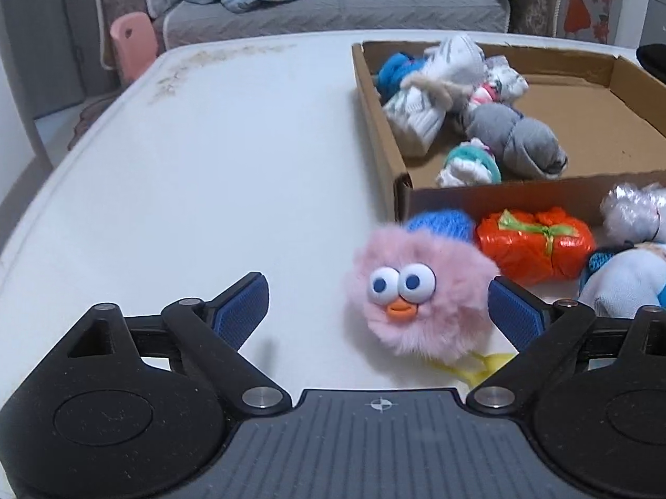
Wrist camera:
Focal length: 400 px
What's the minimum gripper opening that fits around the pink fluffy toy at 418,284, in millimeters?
Around 56 mm across.
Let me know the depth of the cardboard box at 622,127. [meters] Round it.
Somewhere near 0.34 m.
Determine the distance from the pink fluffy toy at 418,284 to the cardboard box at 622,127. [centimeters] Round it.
Straight line: 32 cm.
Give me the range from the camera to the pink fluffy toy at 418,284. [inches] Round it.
Somewhere near 6 in.
